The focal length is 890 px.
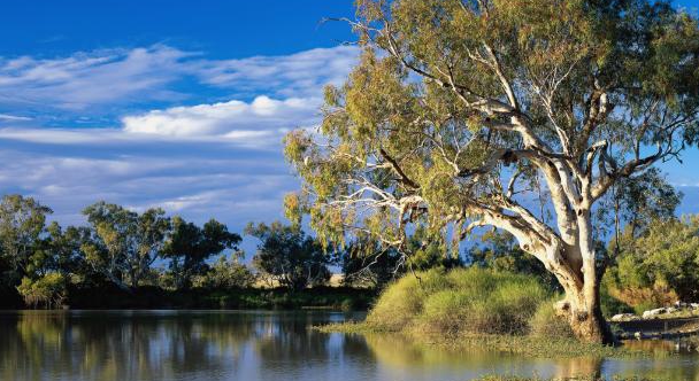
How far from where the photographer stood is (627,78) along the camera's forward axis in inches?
836

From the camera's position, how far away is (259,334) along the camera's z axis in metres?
28.0

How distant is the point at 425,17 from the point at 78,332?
1591 centimetres

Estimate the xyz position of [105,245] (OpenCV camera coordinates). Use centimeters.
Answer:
(-1514, 339, 5441)

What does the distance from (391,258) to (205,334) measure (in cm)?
2929

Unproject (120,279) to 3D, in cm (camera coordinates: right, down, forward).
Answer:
(-1476, 574, 5658)

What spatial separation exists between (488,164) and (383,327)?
9.07 m

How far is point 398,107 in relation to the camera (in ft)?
69.4

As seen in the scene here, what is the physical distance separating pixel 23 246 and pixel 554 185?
38124 mm

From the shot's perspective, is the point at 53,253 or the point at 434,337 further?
the point at 53,253

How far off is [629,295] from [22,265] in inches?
1347

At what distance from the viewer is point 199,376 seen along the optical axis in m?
16.0

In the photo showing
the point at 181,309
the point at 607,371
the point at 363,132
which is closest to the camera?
the point at 607,371

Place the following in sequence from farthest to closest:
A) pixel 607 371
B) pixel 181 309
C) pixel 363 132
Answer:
1. pixel 181 309
2. pixel 363 132
3. pixel 607 371

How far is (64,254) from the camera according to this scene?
5326cm

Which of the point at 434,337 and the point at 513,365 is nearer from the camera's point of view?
the point at 513,365

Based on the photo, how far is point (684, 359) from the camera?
1863cm

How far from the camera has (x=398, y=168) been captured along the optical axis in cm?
2203

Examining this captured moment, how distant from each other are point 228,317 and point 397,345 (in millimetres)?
18665

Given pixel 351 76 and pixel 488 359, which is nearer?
pixel 488 359

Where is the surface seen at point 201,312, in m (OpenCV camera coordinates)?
(-7.46, 6.18, 44.58)

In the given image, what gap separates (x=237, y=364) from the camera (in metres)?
18.3

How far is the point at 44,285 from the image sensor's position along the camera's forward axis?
48.6m
